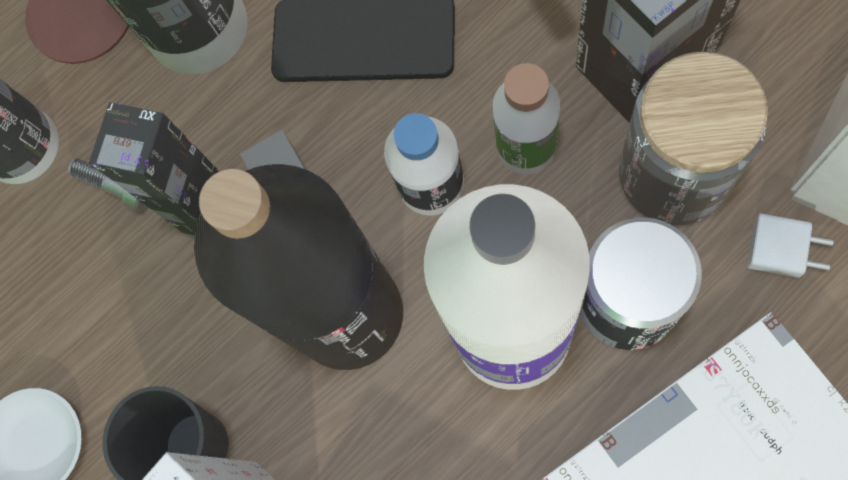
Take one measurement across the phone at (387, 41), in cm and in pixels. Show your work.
True size ≈ 15.1 cm
Endpoints: (273, 41), (454, 41)
Apparent size = 454 − 273 = 181 px
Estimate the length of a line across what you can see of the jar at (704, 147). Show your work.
True size ≈ 8.2 cm
Endpoints: (636, 102), (742, 172)
Apparent size = √((742 − 636)² + (172 − 102)²) = 127 px
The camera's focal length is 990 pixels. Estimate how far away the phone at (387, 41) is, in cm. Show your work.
Depth = focal length × true size / apparent size = 990 × 15.1 / 181 = 82.6 cm
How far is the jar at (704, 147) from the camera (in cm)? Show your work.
Depth = focal length × true size / apparent size = 990 × 8.2 / 127 = 63.9 cm
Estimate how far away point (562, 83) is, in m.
0.793
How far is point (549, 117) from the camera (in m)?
0.688
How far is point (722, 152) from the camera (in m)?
0.625
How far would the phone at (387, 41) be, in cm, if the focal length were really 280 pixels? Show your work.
Depth = focal length × true size / apparent size = 280 × 15.1 / 181 = 23.4 cm
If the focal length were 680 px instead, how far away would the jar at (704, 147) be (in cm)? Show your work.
Depth = focal length × true size / apparent size = 680 × 8.2 / 127 = 43.9 cm
